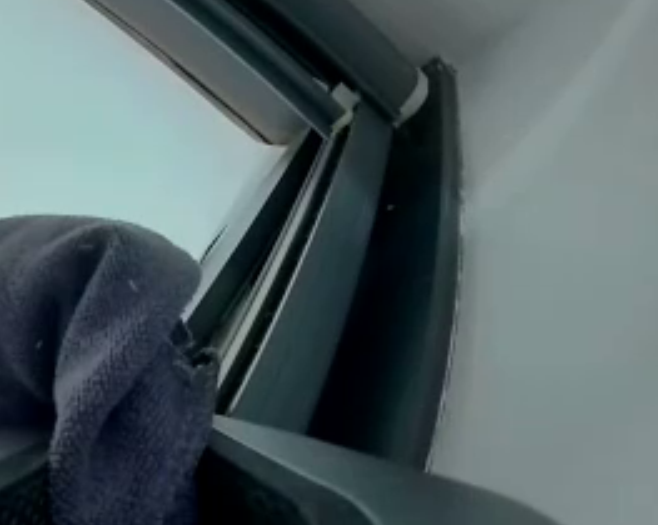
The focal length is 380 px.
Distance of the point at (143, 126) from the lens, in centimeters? 24.8 cm
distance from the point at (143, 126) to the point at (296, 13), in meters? 0.136 m
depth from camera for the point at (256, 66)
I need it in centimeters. 21.0 cm
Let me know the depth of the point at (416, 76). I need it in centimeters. 26.4 cm
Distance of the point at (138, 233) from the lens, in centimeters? 8.5 cm
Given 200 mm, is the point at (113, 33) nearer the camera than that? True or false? false
